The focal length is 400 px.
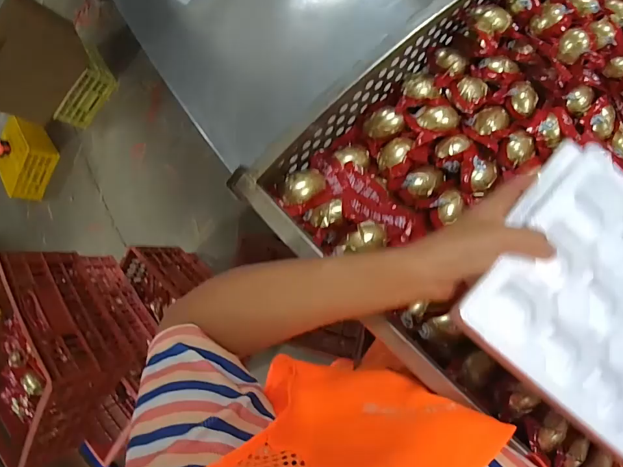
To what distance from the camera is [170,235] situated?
1.72m

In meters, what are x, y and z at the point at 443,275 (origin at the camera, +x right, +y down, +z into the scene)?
(0.099, 0.031, 0.290)

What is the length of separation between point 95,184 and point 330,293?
218.6 centimetres

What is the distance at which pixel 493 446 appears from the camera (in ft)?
0.83

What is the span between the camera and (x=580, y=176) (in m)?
0.28

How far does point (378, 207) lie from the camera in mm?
488

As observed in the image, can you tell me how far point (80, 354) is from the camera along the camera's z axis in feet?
2.23

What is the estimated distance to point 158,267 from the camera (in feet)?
3.92

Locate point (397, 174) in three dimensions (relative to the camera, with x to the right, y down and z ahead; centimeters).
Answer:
(10.4, -7.3, 48.3)

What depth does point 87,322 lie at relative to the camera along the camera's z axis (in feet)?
2.53

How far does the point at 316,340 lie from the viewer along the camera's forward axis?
1.26 meters

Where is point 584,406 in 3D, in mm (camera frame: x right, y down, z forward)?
(215, 141, 246)

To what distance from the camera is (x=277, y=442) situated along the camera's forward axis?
0.26 meters
